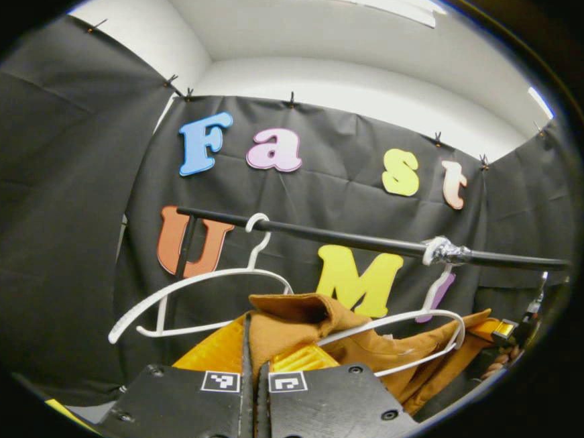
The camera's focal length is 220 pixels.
Input: What depth does the camera see the point at (x=206, y=184) at?
Output: 741 millimeters
Input: need distance the point at (x=316, y=219) to the point at (x=206, y=184)
Output: 431 millimeters
Input: what depth is the point at (x=346, y=165) at
Output: 779 millimeters
Input: Camera-to-point at (x=287, y=269) range?
Output: 673 millimeters
